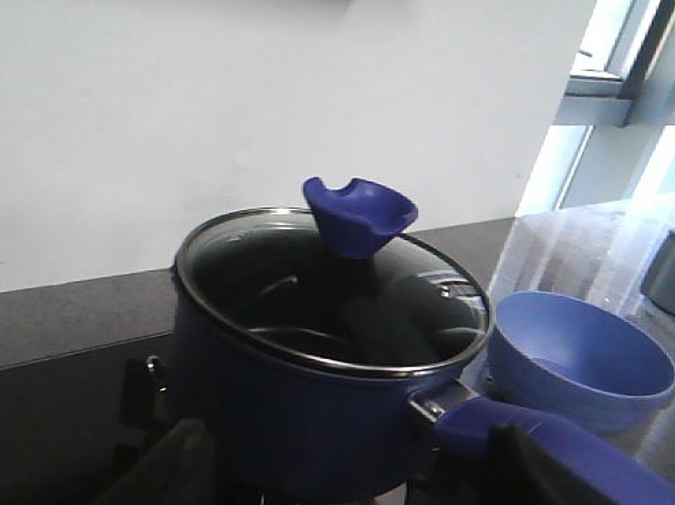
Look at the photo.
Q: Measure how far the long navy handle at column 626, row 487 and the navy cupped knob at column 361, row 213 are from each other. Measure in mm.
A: 181 mm
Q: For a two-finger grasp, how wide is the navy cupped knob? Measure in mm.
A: 49 mm
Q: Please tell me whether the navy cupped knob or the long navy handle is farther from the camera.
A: the navy cupped knob
